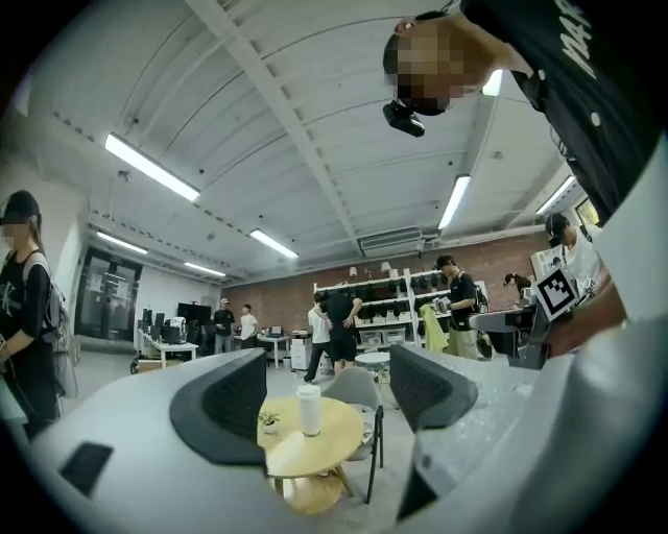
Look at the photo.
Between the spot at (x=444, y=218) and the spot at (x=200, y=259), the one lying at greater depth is the spot at (x=200, y=259).
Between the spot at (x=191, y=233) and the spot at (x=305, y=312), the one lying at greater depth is the spot at (x=305, y=312).
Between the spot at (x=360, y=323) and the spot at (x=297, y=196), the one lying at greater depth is the spot at (x=360, y=323).
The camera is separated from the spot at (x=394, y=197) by 233 cm.
